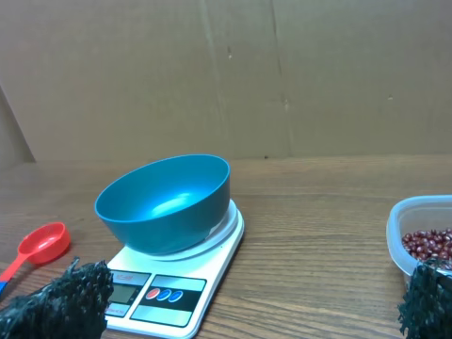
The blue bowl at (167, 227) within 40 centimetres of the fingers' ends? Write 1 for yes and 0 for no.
1

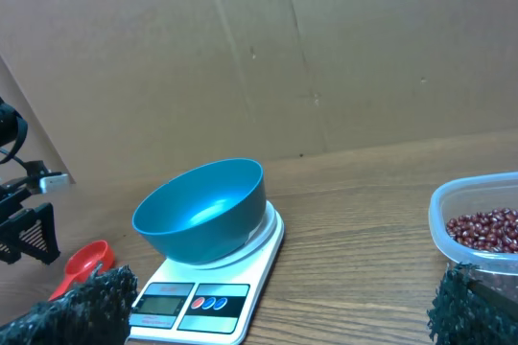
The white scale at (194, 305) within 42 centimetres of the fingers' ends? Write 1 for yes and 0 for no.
1

